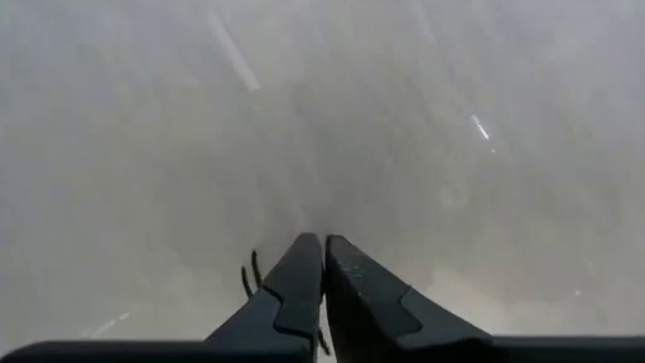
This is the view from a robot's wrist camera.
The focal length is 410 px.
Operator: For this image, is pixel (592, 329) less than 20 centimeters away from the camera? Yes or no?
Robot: yes
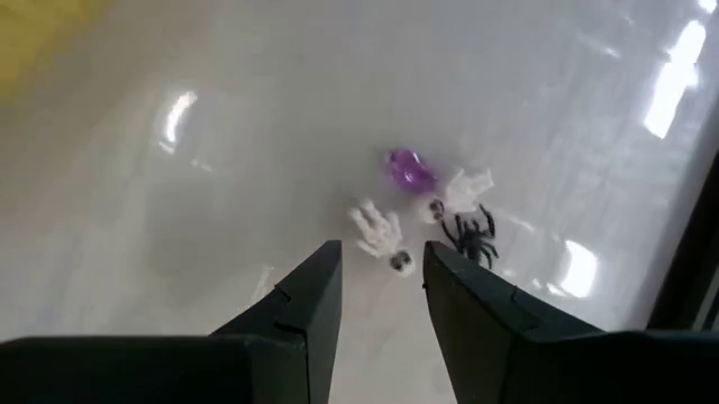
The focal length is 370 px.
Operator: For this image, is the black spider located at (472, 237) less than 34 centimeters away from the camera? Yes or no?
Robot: yes
